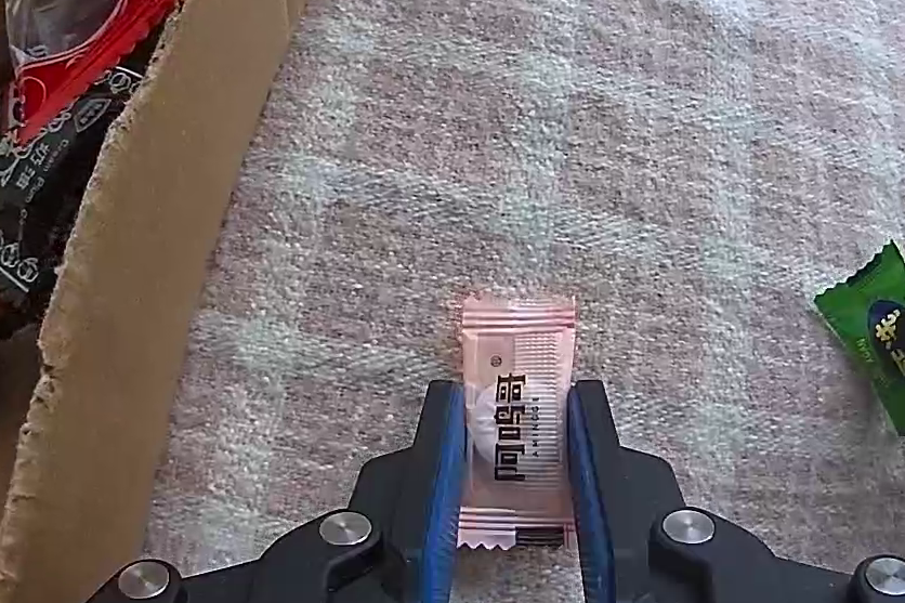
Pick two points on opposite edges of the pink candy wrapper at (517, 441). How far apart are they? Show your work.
Physical span ≈ 4.5 cm
Endpoints: (517, 299), (517, 545)
Span in the image = 545 − 299 = 246 px
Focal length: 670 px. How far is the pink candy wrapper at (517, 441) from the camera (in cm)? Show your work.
Depth = focal length × physical span ÷ span in the image = 670 × 4.5 ÷ 246 = 12.3 cm
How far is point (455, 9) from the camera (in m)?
0.160
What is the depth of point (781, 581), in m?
0.066
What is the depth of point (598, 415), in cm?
10.7
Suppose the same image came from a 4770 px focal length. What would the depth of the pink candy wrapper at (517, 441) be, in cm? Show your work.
Depth = focal length × physical span ÷ span in the image = 4770 × 4.5 ÷ 246 = 87.3 cm
